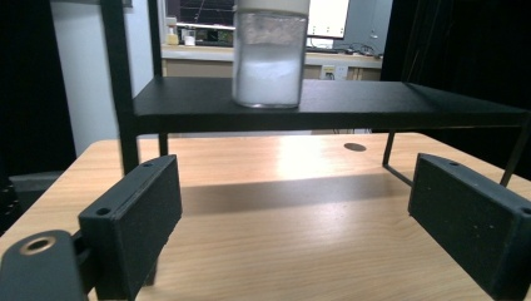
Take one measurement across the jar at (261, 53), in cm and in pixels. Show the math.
Physical size ≈ 6.0 cm
Edges: (235, 53), (305, 54)
Size in pixels = √((305 - 235)² + (54 - 53)²) = 70 px
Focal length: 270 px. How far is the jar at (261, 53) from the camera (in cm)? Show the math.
Distance = focal length · physical size / size in pixels = 270 · 6.0 / 70 = 23.1 cm
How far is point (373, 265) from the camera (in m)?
0.29
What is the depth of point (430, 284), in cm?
26.9
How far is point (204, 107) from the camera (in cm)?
22.7
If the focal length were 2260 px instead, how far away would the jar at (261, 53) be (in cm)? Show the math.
Distance = focal length · physical size / size in pixels = 2260 · 6.0 / 70 = 193.7 cm
